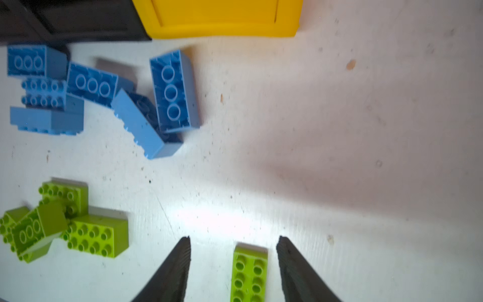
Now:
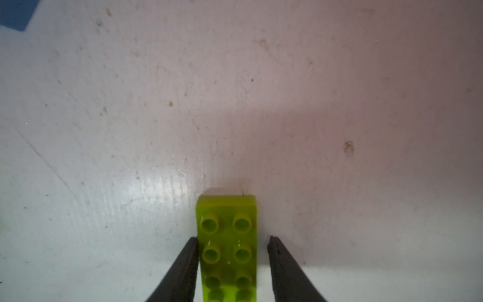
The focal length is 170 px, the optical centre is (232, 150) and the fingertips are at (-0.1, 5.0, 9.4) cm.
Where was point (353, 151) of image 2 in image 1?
[333, 242]
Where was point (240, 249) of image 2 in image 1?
[255, 285]
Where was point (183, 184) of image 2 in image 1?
[231, 239]
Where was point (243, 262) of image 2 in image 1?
[256, 293]
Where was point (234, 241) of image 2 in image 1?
[252, 279]
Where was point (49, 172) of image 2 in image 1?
[165, 218]
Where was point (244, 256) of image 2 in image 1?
[257, 289]
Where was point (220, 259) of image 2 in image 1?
[243, 288]
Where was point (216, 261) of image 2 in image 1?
[240, 288]
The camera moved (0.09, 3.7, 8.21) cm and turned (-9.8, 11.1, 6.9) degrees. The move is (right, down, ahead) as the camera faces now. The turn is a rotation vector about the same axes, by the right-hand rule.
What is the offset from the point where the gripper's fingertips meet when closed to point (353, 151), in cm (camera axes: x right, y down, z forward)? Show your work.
Same point in image 1: (333, 242)
Lens distortion: small
Corrected for the turn = (333, 242) rotated by (9.8, -11.1, -6.9) degrees = (295, 192)
Disparity in x = 295 - 353 = -58 px
Pixels from centre = 295 - 232 = 63 px
Depth = (focal length * move right - pixels from centre * move ahead) / disparity = (170 * 0.09 - 63 * 8.21) / (-58) = (15.3 - 517.23) / (-58) = -501.93 / (-58) = 8.7 cm
Right of the camera = (x - centre x) * depth / focal length = (353 - 232) * 8.7 / 170 = 6.2 cm
Down from the camera = (y - centre y) * depth / focal length = (151 - 150) * 8.7 / 170 = 0.1 cm
From the fingertips = (right, down, depth) - fingertips = (6.2, 0.1, 8.7) - (-0.1, 5.0, 9.4) = (6.3, -4.9, -0.7) cm
Would closing now pinch that exact spot? no
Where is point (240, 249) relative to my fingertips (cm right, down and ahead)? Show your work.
Same point in image 1: (255, 285)
Lens distortion: small
Corrected for the turn = (255, 285) rotated by (9.8, -11.1, -6.9) degrees = (234, 240)
Disparity in y = 240 - 249 = -9 px, too small to triangulate
Estimated depth ~ 8.9 cm
Right of the camera ~ 0.4 cm
Down from the camera ~ 4.9 cm
From the fingertips = (right, down, depth) - fingertips = (0.4, 4.9, 8.9) - (-0.1, 5.0, 9.4) = (0.5, -0.1, -0.5) cm
Would closing now pinch that exact spot? yes
